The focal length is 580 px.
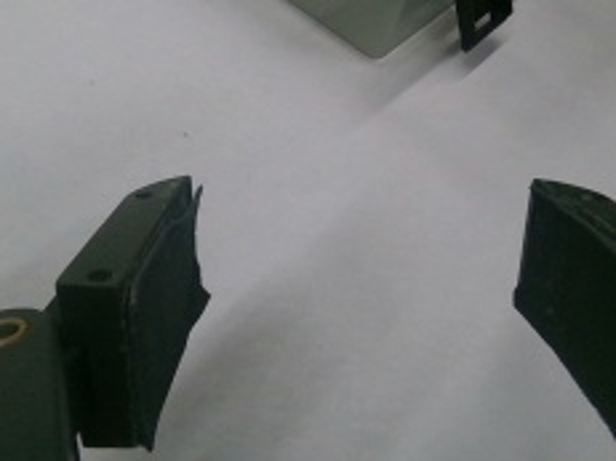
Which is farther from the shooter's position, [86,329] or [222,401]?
[222,401]

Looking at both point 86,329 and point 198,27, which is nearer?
point 86,329

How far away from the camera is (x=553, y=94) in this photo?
19.3 centimetres

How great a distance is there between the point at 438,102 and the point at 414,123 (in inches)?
0.53

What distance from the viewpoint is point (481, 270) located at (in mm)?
153

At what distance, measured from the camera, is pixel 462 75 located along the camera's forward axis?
191 mm

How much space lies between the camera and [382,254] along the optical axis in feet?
0.49

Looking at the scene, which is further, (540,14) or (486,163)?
(540,14)

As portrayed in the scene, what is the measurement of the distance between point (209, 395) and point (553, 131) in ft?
0.44

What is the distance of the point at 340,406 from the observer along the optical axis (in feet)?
0.42

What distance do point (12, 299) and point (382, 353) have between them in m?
0.08

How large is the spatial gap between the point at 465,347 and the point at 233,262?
0.06m

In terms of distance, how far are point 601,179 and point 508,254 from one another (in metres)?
0.05

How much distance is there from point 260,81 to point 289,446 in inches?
4.10

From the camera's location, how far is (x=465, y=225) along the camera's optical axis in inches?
6.27

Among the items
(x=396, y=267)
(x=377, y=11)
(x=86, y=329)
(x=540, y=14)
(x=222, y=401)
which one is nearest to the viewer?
(x=86, y=329)

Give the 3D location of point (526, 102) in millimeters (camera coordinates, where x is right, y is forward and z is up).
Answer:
(72, 189, 42)

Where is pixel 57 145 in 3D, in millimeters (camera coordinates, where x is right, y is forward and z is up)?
(-65, 149, 22)

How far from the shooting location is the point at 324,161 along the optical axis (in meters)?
0.16

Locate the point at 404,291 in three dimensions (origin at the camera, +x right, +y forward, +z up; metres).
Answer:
(0.024, 0.146, -0.015)

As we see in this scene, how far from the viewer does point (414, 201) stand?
6.32 inches

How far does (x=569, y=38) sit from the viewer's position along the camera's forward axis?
211 mm

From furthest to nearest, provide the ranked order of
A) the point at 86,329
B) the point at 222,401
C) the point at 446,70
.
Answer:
the point at 446,70 > the point at 222,401 > the point at 86,329
